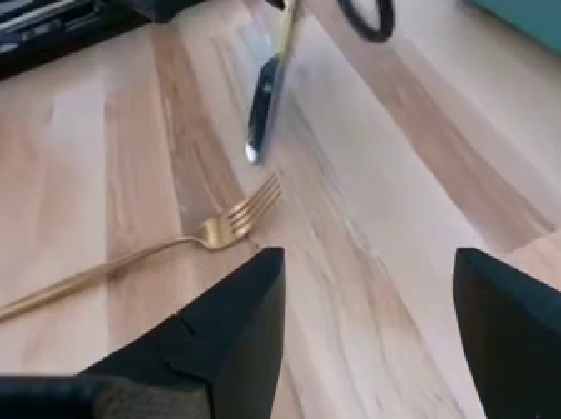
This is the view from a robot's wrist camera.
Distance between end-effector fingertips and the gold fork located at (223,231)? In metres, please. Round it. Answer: 0.18 m
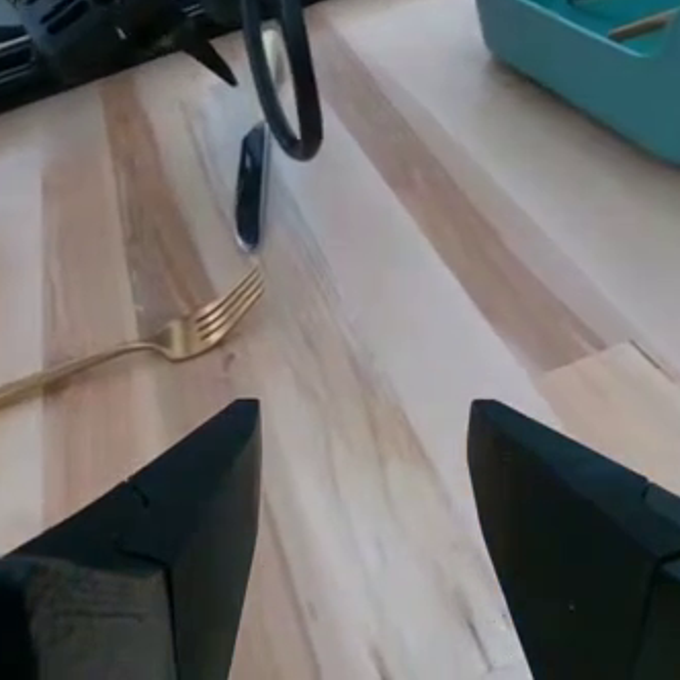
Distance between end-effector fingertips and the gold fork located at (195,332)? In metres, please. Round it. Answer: 0.18 m
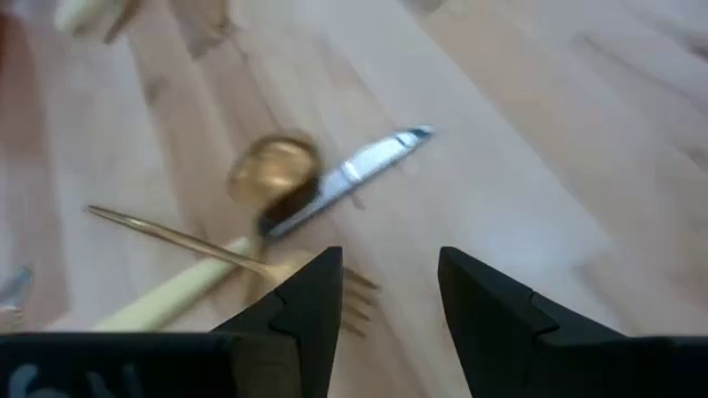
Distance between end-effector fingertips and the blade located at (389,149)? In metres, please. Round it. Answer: 0.08 m
